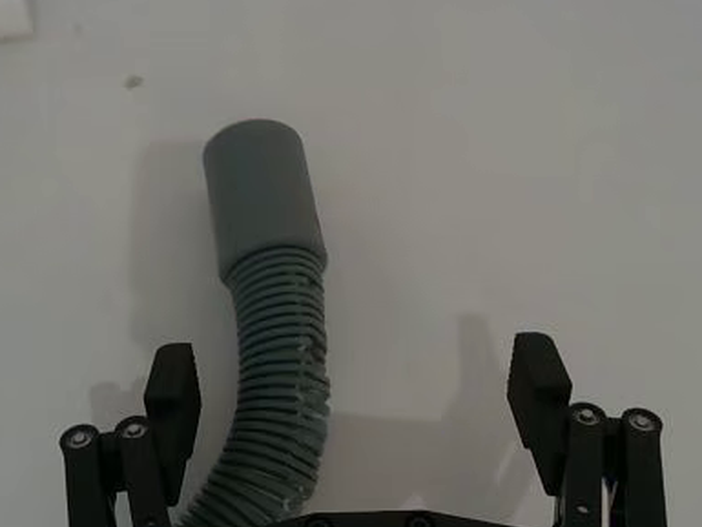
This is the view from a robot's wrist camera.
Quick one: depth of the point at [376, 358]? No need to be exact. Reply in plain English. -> 0.18 m or so.
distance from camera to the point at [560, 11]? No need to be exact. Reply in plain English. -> Close to 0.24 m.
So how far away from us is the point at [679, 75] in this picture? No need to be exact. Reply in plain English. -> 0.23 m, roughly.
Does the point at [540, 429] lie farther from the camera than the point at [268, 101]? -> No
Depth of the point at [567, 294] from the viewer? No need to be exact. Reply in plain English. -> Depth: 0.19 m.
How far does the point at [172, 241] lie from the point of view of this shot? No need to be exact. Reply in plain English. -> Around 0.18 m.
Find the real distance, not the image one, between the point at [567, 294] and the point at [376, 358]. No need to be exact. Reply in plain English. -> Approximately 0.06 m.
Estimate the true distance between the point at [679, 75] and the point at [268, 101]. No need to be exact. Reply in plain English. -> Estimated: 0.13 m.
